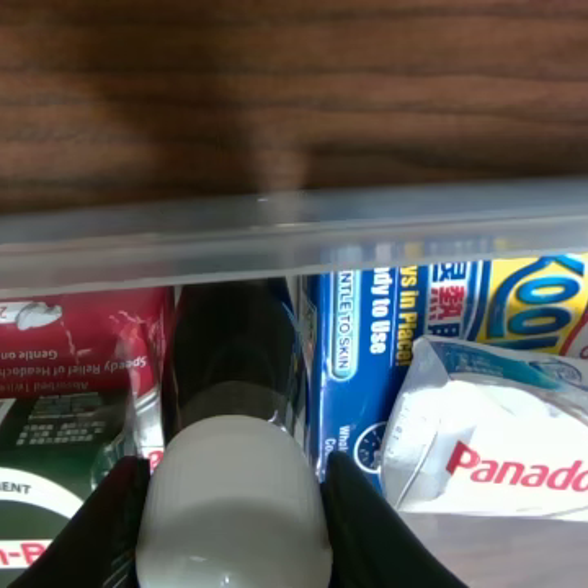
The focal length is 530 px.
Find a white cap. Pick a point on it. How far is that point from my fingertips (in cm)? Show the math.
Where the fingertips would meet: pixel (213, 483), depth ≈ 9.5 cm
White cap: pixel (232, 531), depth ≈ 7.1 cm
Ahead = object depth - fingertip depth = 7.1 - 9.5 = -2.4 cm
Right of the fingertips ≈ 0.3 cm
Down from the fingertips ≈ -0.2 cm
Straight-line distance = √(ahead² + right² + down²) = √((-2.4)² + 0.3² + (-0.2)²) = 2.4 cm
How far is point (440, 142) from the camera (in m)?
0.173
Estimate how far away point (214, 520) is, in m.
0.071
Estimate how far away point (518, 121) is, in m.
0.174
